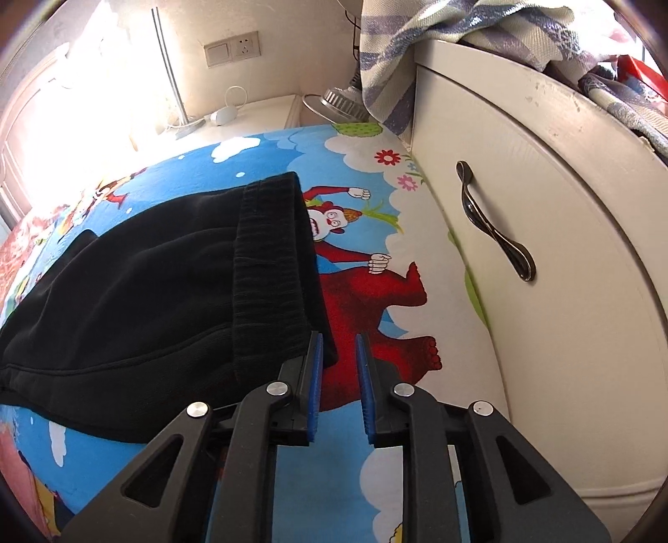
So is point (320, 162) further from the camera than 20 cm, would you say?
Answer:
Yes
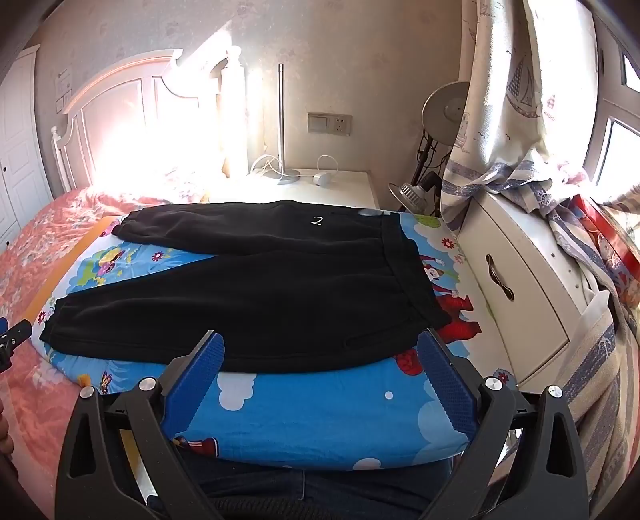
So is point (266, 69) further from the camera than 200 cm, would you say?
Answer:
No
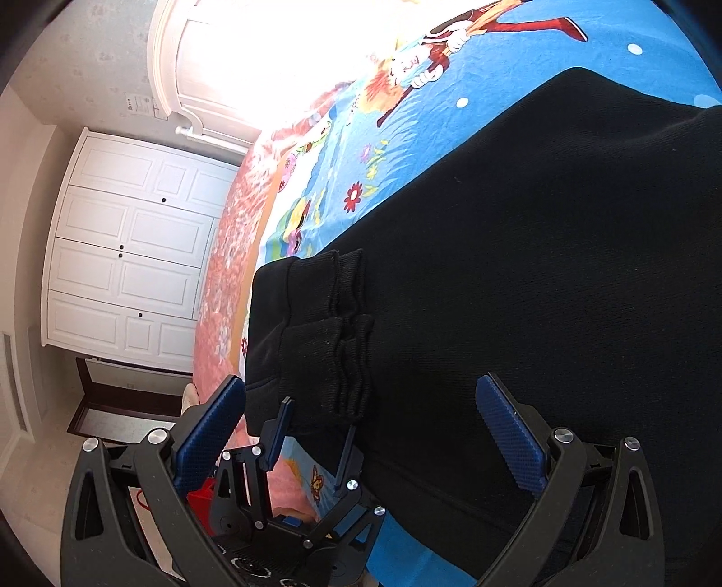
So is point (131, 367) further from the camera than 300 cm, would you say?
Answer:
No
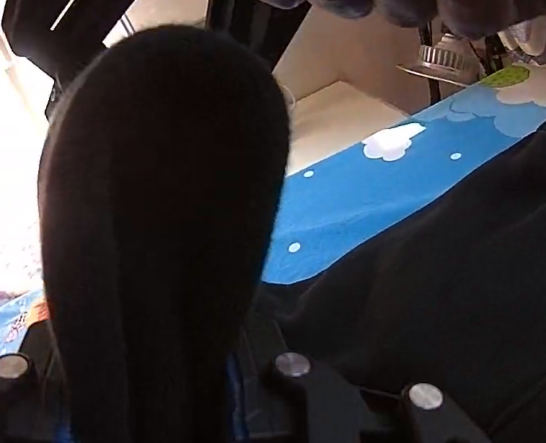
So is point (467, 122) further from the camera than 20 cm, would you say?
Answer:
Yes
